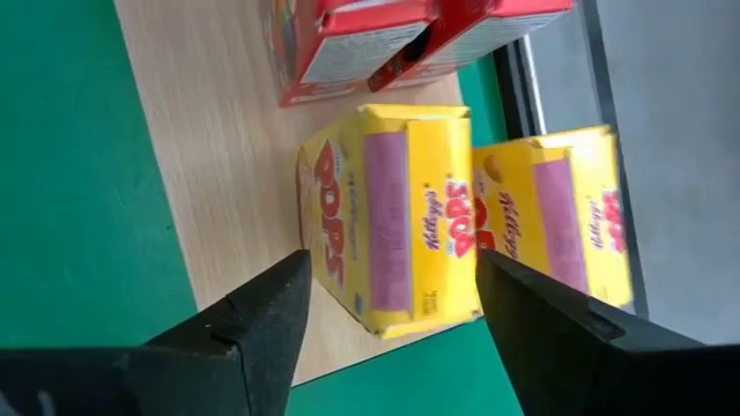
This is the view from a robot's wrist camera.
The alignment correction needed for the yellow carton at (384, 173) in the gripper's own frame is 6 millimeters left and 24 millimeters up.
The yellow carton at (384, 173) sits 29 millimeters from the gripper's fingertips.
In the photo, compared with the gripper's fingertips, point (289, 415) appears lower.
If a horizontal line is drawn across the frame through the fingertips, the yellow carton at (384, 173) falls above it.
